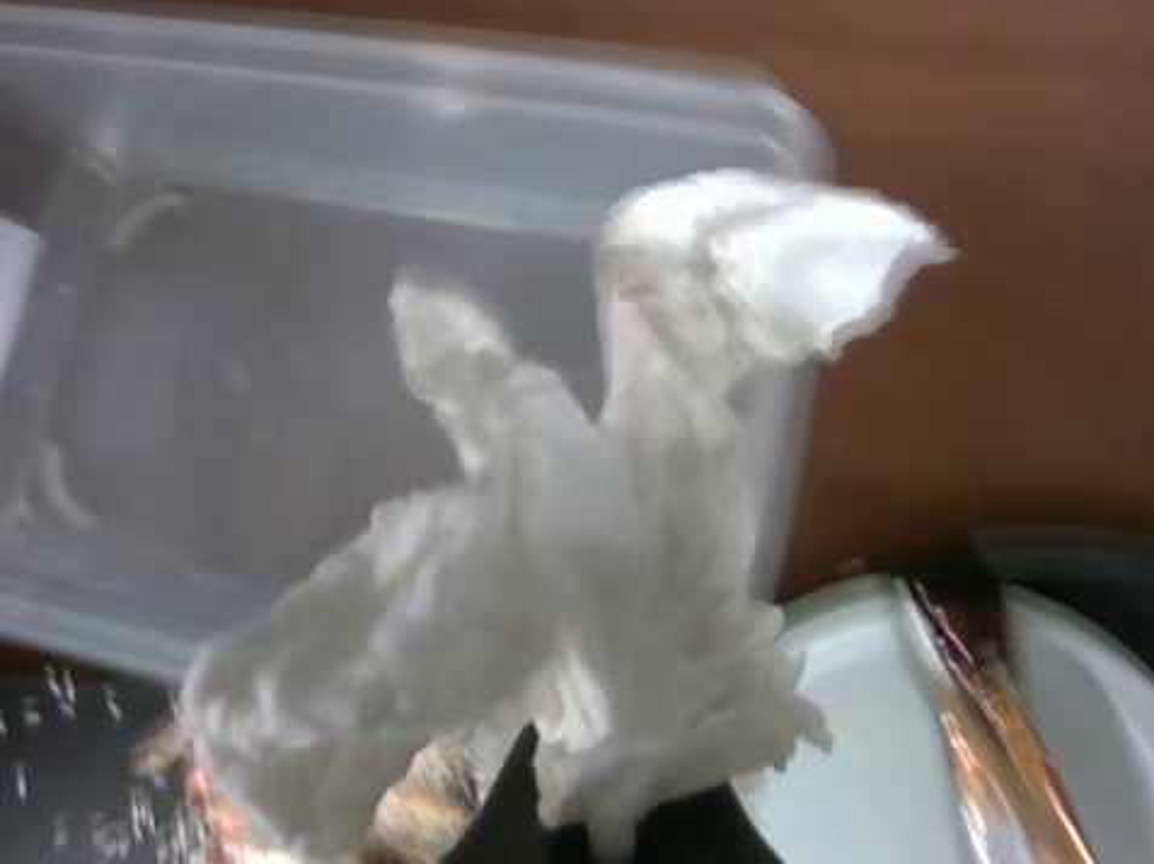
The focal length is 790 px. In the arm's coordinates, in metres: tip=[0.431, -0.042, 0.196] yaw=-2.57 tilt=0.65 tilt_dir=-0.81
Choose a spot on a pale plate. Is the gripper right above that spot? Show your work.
Pale plate: pixel (857, 804)
Where the gripper would land: (693, 617)
Error right in the image ≈ 0.057 m
Error up in the image ≈ -0.063 m
Image right, in the arm's axes = (cos(yaw), sin(yaw)) = (cos(-2.57), sin(-2.57)) = (-0.841, -0.541)
Image up, in the arm's axes = (-sin(yaw), cos(yaw)) = (0.541, -0.841)
Move = error right × image right + error up × image up = 0.057 × (-0.841, -0.541) + (-0.063) × (0.541, -0.841) = (-0.082, 0.022) m
Target = tip + move = (0.431, -0.042) + (-0.082, 0.022) = (0.349, -0.020) m
Length of the move = √((-0.082)² + 0.022²) = 0.085 m
Lined up (within 0.02 m)? 0.085 ≥ 0.02, so no
